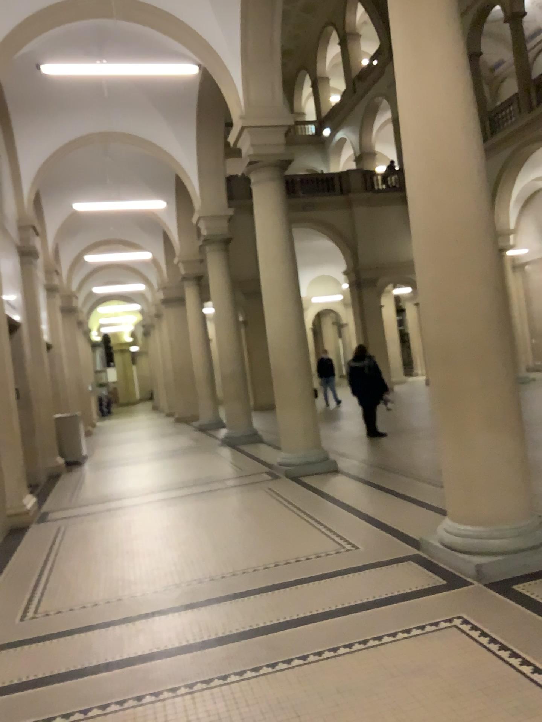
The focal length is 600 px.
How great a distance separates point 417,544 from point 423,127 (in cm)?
289

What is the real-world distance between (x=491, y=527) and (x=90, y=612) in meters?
2.61

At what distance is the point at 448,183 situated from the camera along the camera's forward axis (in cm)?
387

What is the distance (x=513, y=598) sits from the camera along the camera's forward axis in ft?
10.8

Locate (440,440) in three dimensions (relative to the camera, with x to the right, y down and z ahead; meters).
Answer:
(1.12, 0.57, 3.96)

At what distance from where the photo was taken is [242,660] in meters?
3.00

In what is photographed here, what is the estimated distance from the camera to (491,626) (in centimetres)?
302

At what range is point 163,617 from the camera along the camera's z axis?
3.61m

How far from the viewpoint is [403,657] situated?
9.29ft

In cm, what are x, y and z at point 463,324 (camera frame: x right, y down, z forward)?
(125, -19, 389)

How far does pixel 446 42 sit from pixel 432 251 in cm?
138

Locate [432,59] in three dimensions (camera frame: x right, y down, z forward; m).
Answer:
(1.06, -1.92, 3.93)

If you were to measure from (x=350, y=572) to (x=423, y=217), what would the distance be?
239cm

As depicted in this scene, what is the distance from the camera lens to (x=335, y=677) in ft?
9.00

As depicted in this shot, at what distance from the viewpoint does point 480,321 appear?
3.88m

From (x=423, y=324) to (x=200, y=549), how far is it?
254 centimetres

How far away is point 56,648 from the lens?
3.36 metres

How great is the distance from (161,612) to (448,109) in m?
3.65
